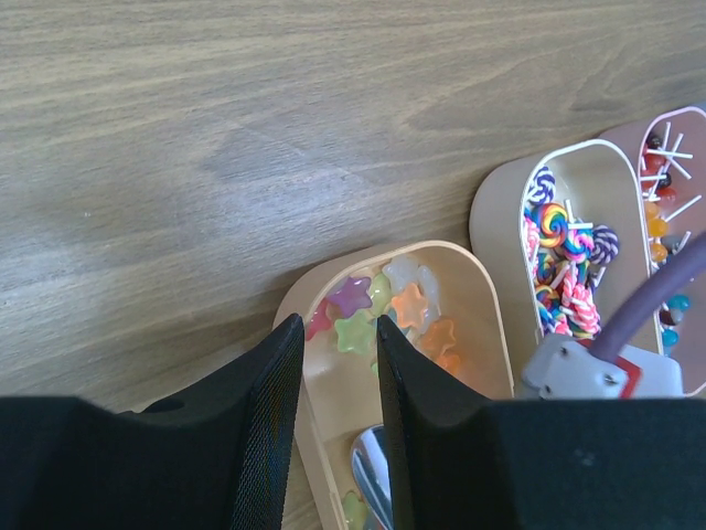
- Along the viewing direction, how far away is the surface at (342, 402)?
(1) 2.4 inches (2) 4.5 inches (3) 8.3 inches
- (3) 8.3 inches
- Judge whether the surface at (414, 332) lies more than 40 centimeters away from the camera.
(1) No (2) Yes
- (1) No
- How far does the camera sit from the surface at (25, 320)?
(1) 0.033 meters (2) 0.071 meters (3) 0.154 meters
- (3) 0.154 meters
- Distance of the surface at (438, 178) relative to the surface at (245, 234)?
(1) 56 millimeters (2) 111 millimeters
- (2) 111 millimeters
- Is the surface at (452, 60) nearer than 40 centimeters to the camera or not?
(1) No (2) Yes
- (2) Yes
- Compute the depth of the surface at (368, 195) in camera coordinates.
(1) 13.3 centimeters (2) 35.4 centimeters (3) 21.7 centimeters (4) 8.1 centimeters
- (3) 21.7 centimeters
